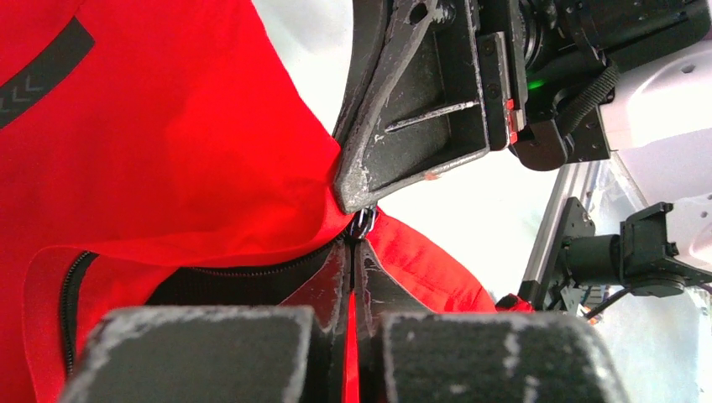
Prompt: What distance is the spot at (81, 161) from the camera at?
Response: From where the picture was taken, the spot at (81, 161) is about 20.5cm away.

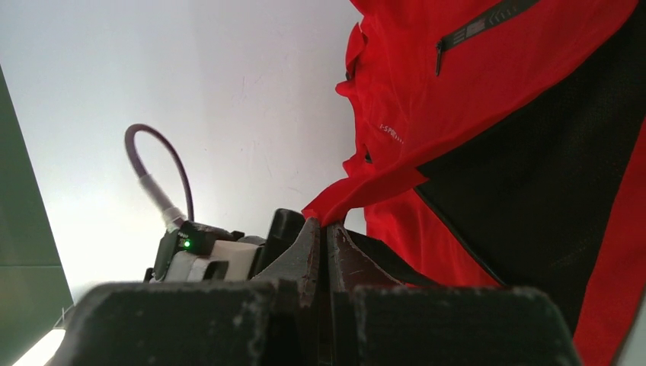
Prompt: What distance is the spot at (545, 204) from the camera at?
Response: From where the picture was taken, the spot at (545, 204) is about 17.9cm away.

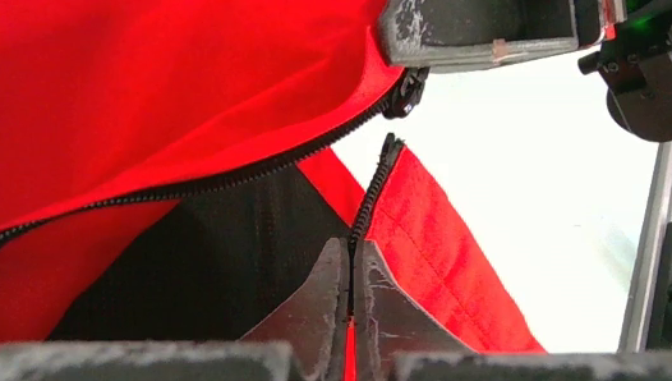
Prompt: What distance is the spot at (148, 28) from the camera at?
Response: From where the picture was taken, the spot at (148, 28) is about 21.8cm away.

